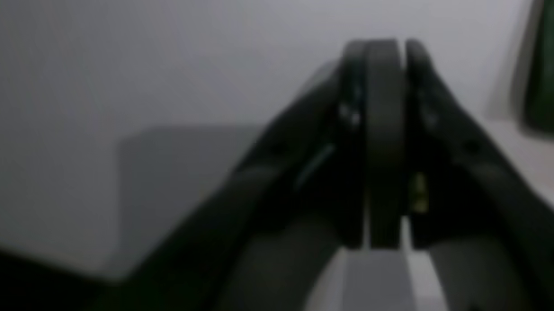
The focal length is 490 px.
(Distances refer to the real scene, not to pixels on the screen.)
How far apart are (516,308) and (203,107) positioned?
0.104 metres

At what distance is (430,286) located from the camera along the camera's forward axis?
0.420 ft

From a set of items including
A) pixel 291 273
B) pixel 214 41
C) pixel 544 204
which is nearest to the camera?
pixel 544 204

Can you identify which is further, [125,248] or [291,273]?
[125,248]

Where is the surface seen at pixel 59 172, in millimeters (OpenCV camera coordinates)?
(-64, 4, 165)

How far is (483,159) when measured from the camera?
0.248 ft

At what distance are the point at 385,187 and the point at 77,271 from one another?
108 millimetres

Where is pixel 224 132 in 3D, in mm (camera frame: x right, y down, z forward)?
(-14, -7, 143)

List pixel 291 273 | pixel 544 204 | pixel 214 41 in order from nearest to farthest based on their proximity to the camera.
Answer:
pixel 544 204 < pixel 291 273 < pixel 214 41

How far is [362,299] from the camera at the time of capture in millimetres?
136

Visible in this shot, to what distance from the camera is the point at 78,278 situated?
0.167m

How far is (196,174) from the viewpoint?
0.487 ft

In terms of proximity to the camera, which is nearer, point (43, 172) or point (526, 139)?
point (526, 139)

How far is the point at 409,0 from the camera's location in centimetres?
11.8

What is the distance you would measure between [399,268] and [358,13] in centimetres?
6.8

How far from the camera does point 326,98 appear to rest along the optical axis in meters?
0.097

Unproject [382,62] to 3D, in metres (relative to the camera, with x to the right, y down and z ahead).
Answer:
(0.024, -0.021, 0.107)

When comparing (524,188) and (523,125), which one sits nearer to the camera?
(524,188)

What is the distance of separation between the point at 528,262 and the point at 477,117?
0.216 ft

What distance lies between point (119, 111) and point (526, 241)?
0.409 ft

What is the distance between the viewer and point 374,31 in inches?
4.82

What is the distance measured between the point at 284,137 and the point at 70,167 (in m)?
0.097

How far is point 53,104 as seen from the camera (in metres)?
0.162
